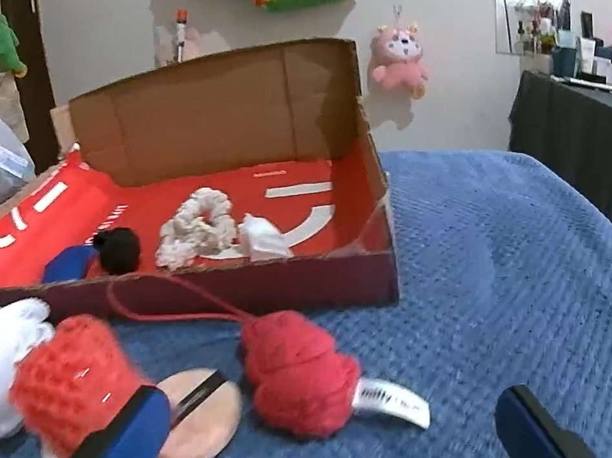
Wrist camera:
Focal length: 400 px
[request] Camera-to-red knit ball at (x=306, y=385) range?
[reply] 154 mm from the camera.
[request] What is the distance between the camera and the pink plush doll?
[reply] Its depth is about 1051 mm.
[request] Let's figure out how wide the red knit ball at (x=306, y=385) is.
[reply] I'd say 48 mm.
